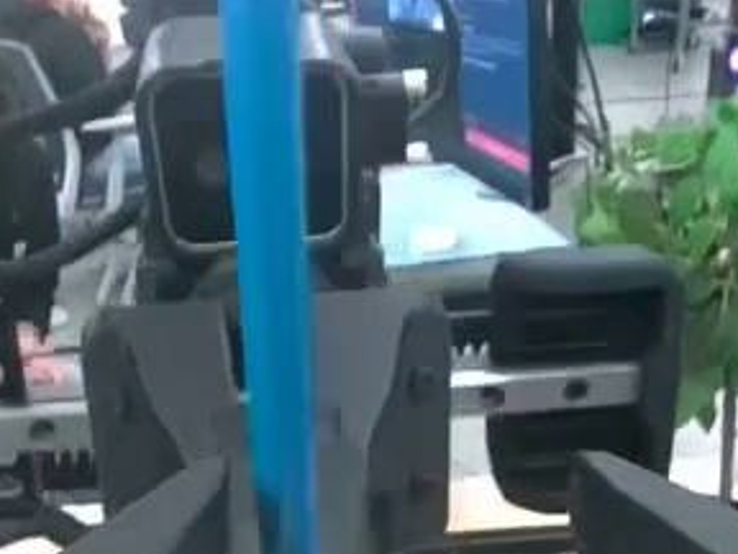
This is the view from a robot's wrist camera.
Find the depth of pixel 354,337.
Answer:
Around 0.166 m.
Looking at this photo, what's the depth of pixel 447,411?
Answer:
Around 0.171 m.
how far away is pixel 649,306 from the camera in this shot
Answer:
Around 0.188 m.
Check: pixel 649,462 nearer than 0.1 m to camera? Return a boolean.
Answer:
False
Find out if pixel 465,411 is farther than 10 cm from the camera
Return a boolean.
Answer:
True
